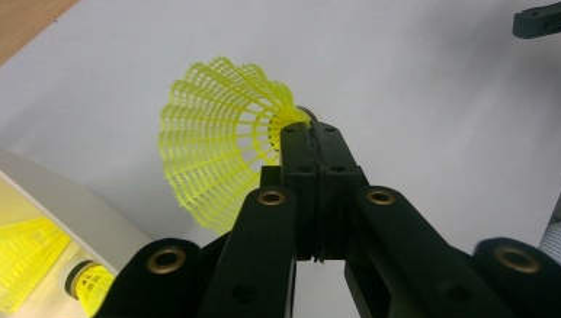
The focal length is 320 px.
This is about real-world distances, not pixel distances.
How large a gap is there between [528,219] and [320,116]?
8.33 inches

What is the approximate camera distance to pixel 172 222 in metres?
0.27

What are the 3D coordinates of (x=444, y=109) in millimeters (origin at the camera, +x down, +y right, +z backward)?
(-49, 164, -312)

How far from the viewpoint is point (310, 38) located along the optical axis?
33.1cm

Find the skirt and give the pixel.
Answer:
(224,151)

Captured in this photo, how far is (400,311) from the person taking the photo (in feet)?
0.18

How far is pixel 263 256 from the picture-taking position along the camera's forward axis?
2.39 inches

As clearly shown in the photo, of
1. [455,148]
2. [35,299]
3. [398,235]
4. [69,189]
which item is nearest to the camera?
[398,235]

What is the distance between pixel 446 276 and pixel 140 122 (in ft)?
0.96

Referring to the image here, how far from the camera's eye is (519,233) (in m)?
0.28

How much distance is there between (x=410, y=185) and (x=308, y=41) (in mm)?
177

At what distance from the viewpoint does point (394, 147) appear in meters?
0.30

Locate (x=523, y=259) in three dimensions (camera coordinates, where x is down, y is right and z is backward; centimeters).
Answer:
(1.9, 4.7, -6.0)

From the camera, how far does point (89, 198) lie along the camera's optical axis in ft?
0.75

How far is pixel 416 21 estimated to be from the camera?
1.129ft

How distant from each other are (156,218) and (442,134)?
0.28 metres

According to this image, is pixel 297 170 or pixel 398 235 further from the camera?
pixel 297 170

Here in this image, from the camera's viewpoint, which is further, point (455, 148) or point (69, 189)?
point (455, 148)
